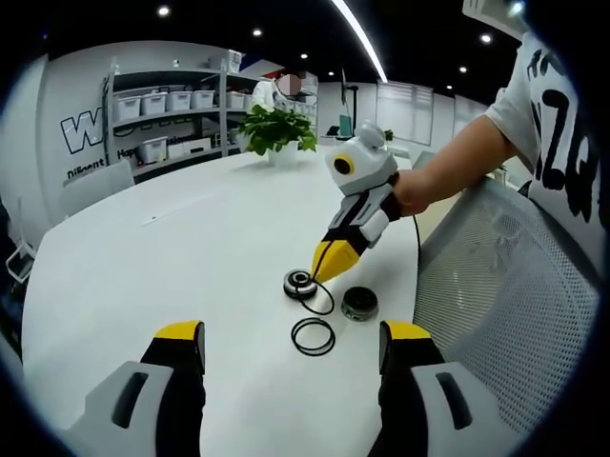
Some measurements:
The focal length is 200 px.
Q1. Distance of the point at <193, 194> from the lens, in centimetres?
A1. 58.8

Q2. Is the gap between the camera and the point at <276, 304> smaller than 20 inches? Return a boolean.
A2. true

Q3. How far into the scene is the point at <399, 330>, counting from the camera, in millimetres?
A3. 87

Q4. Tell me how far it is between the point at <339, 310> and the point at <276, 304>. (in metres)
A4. 0.076

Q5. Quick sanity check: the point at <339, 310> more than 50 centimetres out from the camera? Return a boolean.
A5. false

